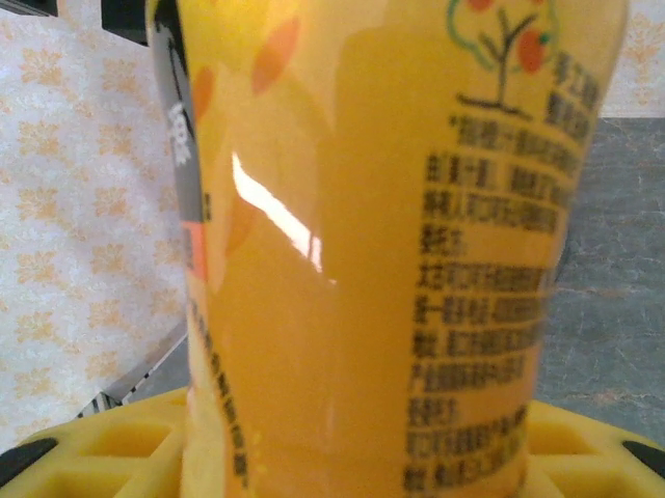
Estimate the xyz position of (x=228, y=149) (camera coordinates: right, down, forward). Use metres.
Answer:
(-0.013, -0.012, 0.049)

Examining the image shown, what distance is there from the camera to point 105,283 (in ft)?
2.159

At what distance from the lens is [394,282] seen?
4.7 cm

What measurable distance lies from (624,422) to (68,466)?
36.4cm

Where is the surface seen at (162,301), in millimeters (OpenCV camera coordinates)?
(-311, 100, 723)

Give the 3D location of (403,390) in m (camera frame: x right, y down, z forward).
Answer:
(0.008, 0.017, 0.047)

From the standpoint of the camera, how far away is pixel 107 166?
0.617m

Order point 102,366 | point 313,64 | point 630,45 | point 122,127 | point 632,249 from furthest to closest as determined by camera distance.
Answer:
1. point 102,366
2. point 122,127
3. point 630,45
4. point 632,249
5. point 313,64

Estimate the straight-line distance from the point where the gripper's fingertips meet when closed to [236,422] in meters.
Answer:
0.046

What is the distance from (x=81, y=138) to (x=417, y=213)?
2.230 feet

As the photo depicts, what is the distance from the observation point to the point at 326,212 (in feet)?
0.153

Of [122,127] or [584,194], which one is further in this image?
[122,127]

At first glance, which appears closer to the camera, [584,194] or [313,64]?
[313,64]

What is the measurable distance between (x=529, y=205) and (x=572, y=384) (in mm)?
352

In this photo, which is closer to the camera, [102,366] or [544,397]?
[544,397]

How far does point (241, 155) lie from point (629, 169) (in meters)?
0.525

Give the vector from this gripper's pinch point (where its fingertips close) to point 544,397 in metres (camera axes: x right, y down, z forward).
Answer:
(0.174, 0.093, 0.244)

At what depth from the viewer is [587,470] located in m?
0.057

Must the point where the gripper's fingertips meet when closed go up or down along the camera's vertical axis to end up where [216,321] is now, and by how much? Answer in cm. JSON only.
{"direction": "up", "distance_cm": 2.6}

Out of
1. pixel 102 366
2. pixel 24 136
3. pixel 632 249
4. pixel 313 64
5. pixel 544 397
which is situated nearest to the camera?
pixel 313 64

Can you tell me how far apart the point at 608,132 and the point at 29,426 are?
0.947 m

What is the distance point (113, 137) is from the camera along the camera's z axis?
2.006 ft

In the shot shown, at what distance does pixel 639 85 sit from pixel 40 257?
0.823 m

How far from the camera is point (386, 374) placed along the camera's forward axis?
47 millimetres

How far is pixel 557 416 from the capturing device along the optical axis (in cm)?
7.2

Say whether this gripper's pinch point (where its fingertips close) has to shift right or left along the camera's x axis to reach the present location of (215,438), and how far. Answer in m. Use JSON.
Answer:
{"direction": "left", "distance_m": 0.016}

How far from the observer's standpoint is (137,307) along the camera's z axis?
699mm
